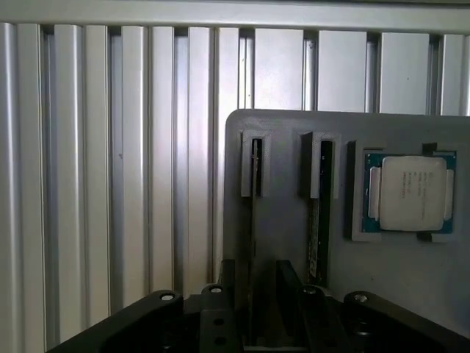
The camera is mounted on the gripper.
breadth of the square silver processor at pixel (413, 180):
3.8 centimetres
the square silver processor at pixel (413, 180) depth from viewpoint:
16.1 centimetres
